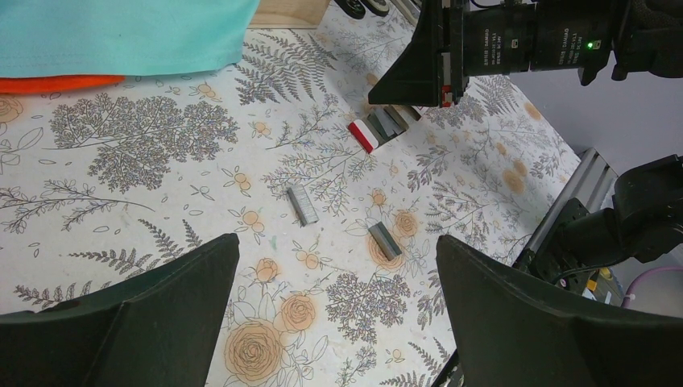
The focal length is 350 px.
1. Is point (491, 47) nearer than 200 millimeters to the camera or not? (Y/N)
N
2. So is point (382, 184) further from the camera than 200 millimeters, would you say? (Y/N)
Y
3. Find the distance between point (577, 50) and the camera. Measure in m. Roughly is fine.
0.27 meters
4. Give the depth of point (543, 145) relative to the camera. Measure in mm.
574 millimeters
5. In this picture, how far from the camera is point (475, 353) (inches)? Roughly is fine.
4 inches
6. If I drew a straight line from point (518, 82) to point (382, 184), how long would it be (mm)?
514 millimeters
